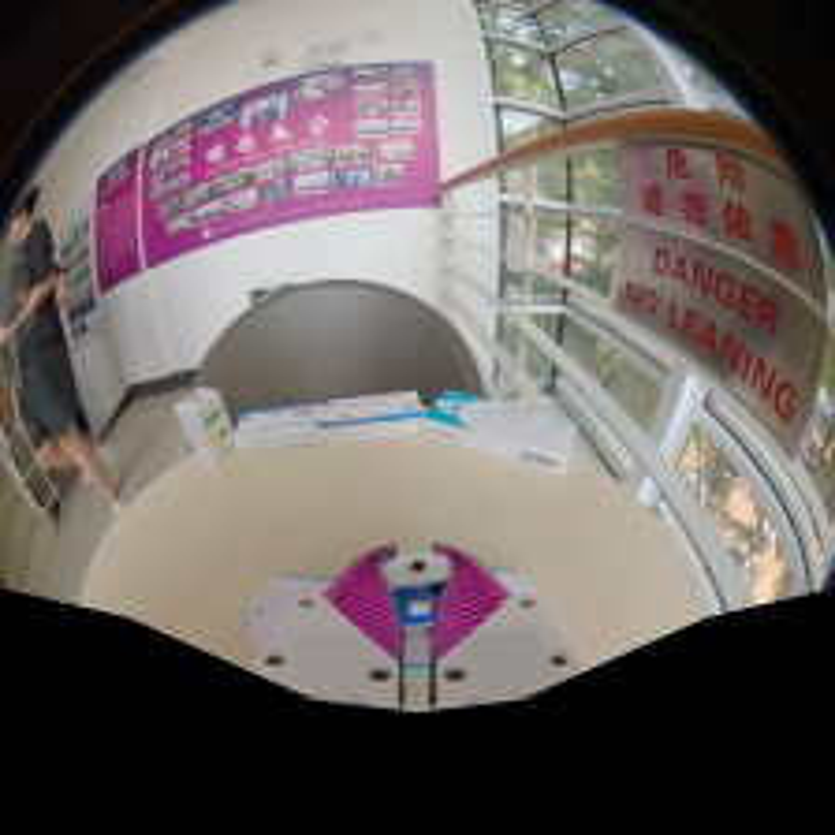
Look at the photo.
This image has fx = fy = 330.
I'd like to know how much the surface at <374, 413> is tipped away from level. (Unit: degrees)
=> 3
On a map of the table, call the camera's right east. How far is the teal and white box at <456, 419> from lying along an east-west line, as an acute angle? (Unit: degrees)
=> 26
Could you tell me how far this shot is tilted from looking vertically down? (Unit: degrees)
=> 55
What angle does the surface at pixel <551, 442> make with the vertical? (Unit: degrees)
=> 85
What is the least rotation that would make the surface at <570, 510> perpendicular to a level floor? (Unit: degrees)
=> 90
